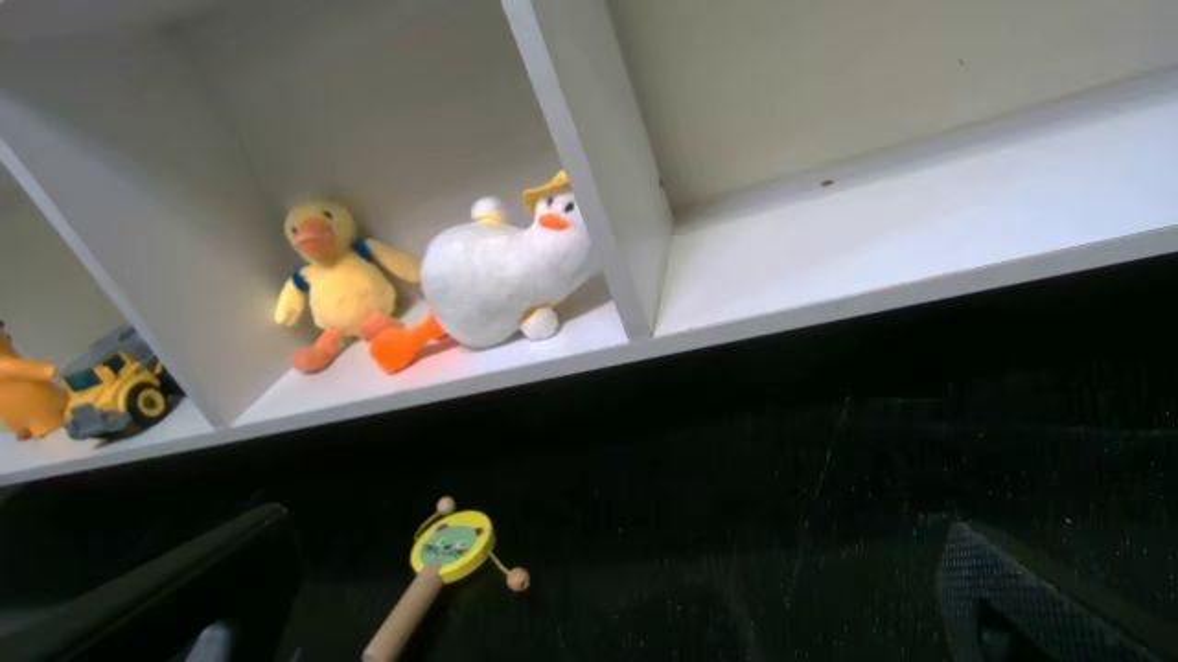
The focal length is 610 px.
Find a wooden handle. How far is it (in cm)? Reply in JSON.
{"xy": [407, 615], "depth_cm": 31.4}
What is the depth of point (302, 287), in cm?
47.4
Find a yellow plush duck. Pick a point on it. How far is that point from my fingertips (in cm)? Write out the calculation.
Where the fingertips would meet: pixel (587, 521), depth ≈ 9.9 cm
Yellow plush duck: pixel (341, 282), depth ≈ 46.0 cm
Forward = object depth - fingertip depth = 46.0 - 9.9 = 36.1 cm
Right of the fingertips ≈ -18.7 cm
Down from the fingertips ≈ -7.2 cm
Distance = √(forward² + right² + down²) = √(36.1² + (-18.7)² + (-7.2)²) = 41.3 cm
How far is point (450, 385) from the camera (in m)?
0.359
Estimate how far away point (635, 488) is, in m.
0.356
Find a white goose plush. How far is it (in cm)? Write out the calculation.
Position in the image: (505, 269)
Edges: (457, 227), (497, 343)
Span in pixels = √((497 - 457)² + (343 - 227)²) = 123 px
Actual span ≈ 7.4 cm
Distance = focal length · actual span / span in pixels = 610 · 7.4 / 123 = 36.7 cm
